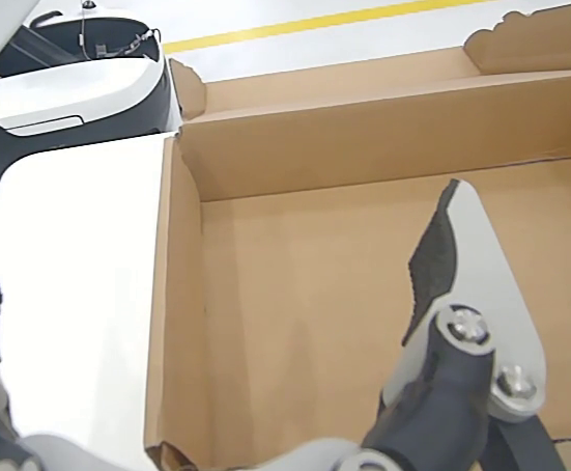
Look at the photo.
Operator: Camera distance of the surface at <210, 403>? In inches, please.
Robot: ~11.0 inches
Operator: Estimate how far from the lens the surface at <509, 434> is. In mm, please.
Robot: ~91 millimetres
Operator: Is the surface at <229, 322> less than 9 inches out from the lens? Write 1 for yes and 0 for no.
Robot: 0
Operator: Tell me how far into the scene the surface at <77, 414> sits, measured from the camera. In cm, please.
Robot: ~29.8 centimetres
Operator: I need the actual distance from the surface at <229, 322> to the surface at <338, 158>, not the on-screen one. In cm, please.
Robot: ~14.9 centimetres
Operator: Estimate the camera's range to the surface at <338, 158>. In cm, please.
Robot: ~38.3 centimetres
